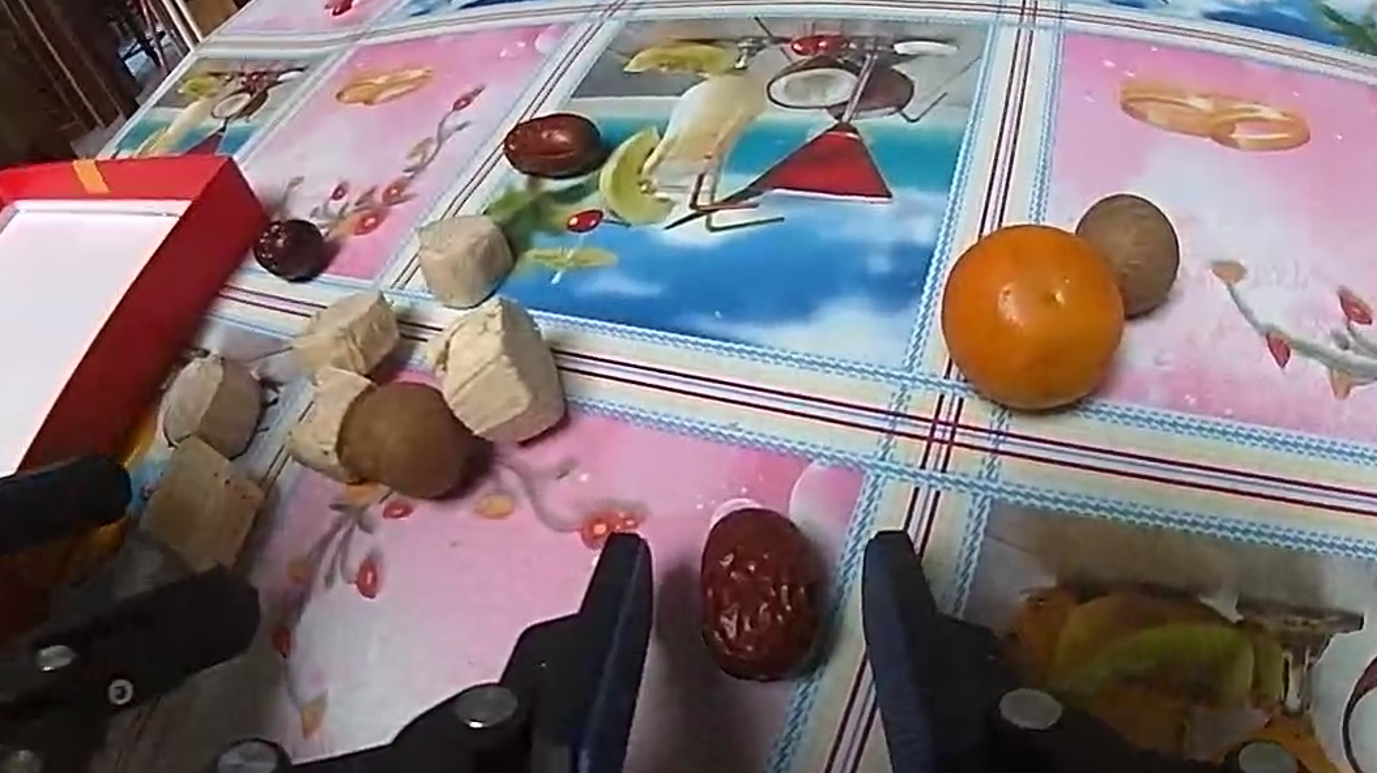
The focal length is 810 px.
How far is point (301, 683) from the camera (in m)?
0.126
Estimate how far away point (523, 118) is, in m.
0.228
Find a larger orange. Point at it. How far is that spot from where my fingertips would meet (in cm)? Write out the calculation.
Where the fingertips would meet: pixel (757, 578), depth ≈ 12.9 cm
Larger orange: pixel (1032, 312), depth ≈ 12.0 cm
Forward = object depth − fingertip depth = 12.0 − 12.9 = -0.9 cm
Right of the fingertips ≈ 4.3 cm
Down from the fingertips ≈ -4.3 cm
Total distance = √(forward² + right² + down²) = √((-0.9)² + 4.3² + (-4.3)²) = 6.1 cm
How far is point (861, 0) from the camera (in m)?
0.229
